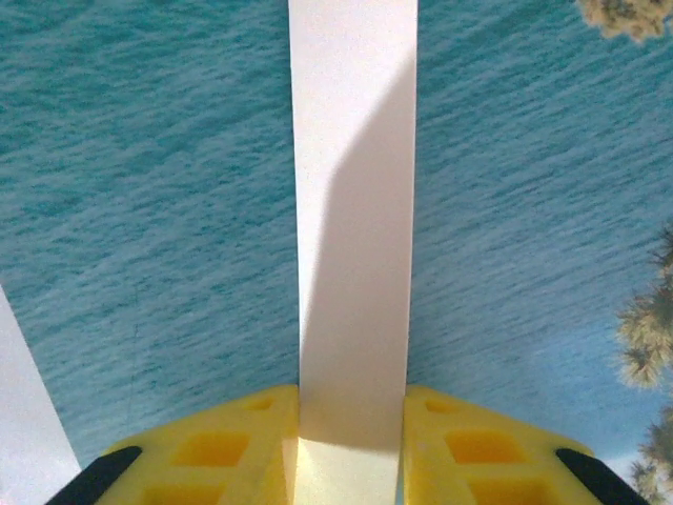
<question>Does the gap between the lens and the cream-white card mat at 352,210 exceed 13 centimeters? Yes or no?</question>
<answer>No</answer>
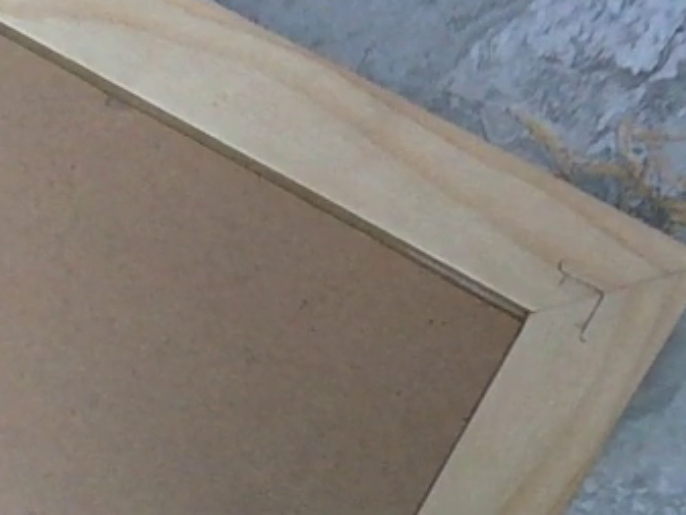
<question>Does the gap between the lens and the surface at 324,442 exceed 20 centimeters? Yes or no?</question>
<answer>No</answer>
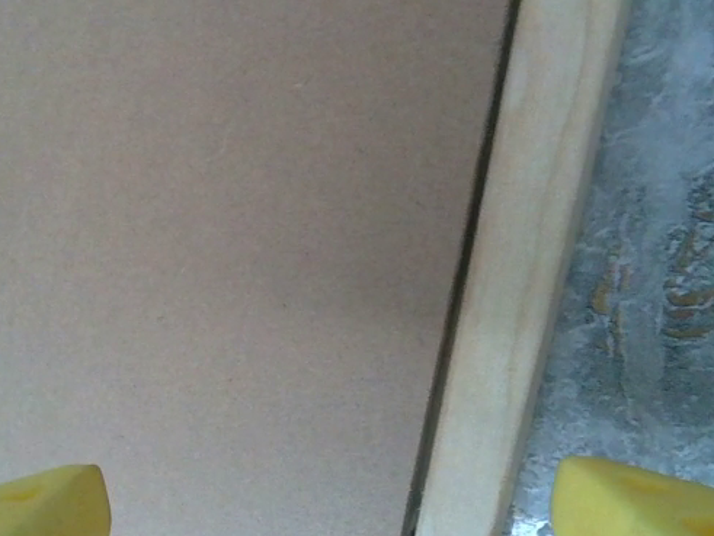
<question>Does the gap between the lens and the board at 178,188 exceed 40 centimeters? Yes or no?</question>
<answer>No</answer>
